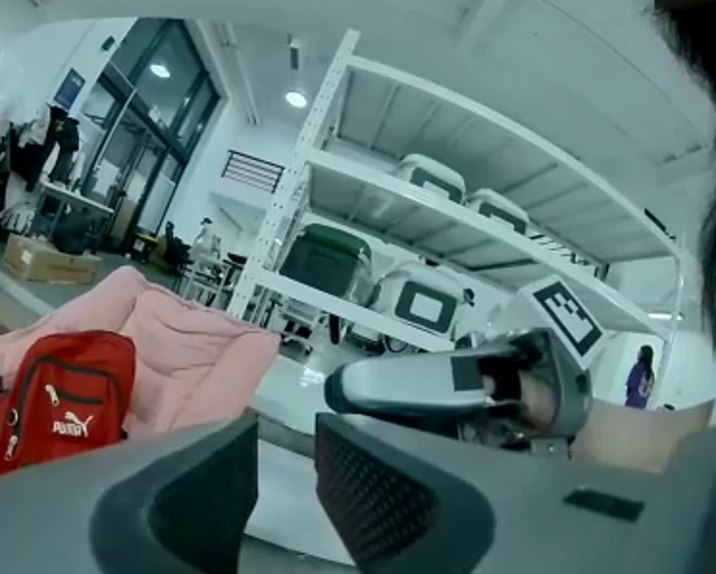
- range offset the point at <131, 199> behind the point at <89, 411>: 12 ft.
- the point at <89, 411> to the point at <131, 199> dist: 18 ft.
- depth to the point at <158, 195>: 16 ft.
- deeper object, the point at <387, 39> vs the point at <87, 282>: The point at <87, 282>.
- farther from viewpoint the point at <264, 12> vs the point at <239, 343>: The point at <264, 12>.
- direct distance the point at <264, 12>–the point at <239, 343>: 7 ft.
